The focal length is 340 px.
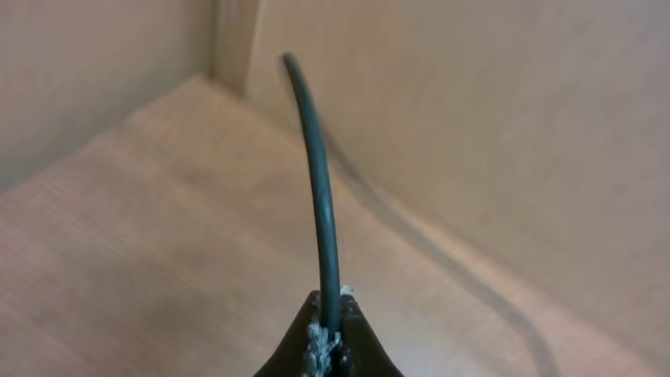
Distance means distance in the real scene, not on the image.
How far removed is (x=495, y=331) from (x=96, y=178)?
333 millimetres

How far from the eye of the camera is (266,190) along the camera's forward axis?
28.8cm

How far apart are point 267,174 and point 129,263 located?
0.406 ft

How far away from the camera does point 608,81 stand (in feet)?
0.625

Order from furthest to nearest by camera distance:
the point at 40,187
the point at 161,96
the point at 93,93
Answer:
the point at 161,96 → the point at 93,93 → the point at 40,187

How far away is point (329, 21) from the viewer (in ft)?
0.810

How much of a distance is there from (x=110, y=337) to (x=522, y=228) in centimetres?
30.5

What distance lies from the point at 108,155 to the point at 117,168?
15 millimetres

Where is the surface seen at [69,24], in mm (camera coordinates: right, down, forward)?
(-167, -103, 211)

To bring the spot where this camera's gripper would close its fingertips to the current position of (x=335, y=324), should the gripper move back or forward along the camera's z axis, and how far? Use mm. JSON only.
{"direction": "back", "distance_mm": 22}

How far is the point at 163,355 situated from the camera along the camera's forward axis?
201 millimetres

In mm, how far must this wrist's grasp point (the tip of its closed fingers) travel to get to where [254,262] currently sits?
167

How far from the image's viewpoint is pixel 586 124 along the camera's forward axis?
0.688 feet

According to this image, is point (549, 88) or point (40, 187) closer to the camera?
point (549, 88)

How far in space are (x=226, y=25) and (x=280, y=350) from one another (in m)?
0.300

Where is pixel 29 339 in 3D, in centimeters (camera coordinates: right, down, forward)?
(-17.0, 8.3, 18.7)

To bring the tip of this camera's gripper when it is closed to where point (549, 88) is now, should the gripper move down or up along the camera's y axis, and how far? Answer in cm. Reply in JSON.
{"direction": "up", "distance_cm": 9.6}

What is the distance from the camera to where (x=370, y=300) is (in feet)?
0.852

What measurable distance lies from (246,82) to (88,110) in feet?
0.427

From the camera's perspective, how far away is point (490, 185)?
27.1 centimetres

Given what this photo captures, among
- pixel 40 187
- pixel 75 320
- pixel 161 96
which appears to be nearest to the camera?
pixel 75 320

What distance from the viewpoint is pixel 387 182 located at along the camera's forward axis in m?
0.320

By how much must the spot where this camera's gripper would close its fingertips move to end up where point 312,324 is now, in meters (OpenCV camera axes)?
(-0.004, -0.005, -0.023)

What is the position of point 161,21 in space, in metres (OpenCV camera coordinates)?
(-0.141, -0.136, 0.273)

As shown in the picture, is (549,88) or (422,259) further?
(422,259)

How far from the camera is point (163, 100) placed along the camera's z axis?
0.310 m

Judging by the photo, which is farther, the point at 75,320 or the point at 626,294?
the point at 626,294
